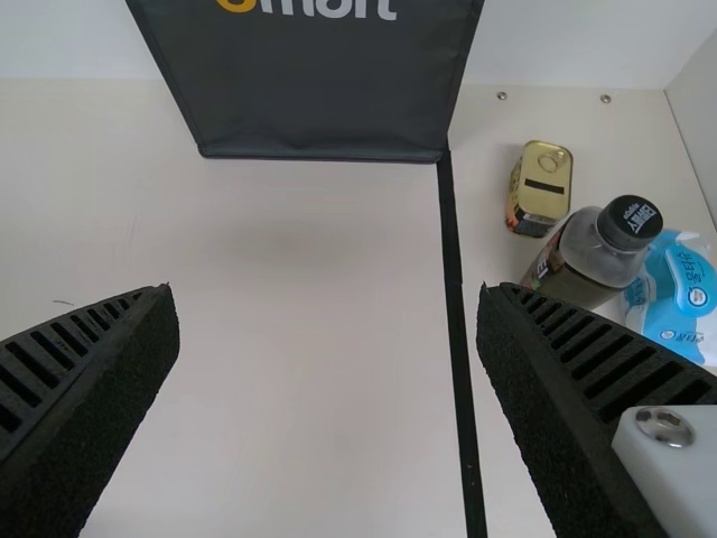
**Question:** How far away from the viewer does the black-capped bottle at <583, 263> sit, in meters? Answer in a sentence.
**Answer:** In camera coordinates, the black-capped bottle at <583, 263> has a depth of 0.346 meters.

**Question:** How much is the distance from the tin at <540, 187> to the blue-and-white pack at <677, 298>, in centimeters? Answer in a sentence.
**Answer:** distance from the tin at <540, 187> to the blue-and-white pack at <677, 298> is roughly 16.6 centimeters

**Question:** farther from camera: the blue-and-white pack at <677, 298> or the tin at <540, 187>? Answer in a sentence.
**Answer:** Between the blue-and-white pack at <677, 298> and the tin at <540, 187>, the more distant from the lens is the tin.

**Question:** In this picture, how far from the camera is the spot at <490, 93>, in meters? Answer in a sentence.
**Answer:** Looking through the camera, the spot at <490, 93> is about 0.584 meters away.

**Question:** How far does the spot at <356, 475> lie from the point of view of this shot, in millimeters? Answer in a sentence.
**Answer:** Looking through the camera, the spot at <356, 475> is about 394 millimeters away.

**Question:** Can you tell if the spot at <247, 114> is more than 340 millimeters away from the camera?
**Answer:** Yes.

